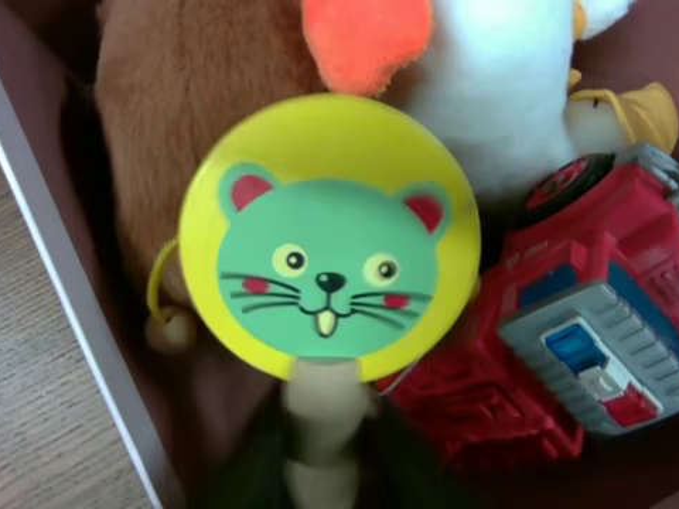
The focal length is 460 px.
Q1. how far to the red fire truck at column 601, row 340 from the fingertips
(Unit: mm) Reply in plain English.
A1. The distance separating the red fire truck at column 601, row 340 from the fingertips is 65 mm.

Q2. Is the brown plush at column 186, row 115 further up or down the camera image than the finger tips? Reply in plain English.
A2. The brown plush at column 186, row 115 is further up in the camera image.

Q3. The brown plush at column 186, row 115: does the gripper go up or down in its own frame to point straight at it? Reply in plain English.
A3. To aim directly at the brown plush at column 186, row 115, the end effector must shift, in its own frame, up.

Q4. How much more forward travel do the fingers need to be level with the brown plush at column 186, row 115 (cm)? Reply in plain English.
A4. In the pointing direction, the distance still to close between the jaws and the brown plush at column 186, row 115 is 2.8 cm.

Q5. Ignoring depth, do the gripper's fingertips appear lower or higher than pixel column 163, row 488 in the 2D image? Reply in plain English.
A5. In the 2D image, the gripper's fingertips appear higher than pixel column 163, row 488.

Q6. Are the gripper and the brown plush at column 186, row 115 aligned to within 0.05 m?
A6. No

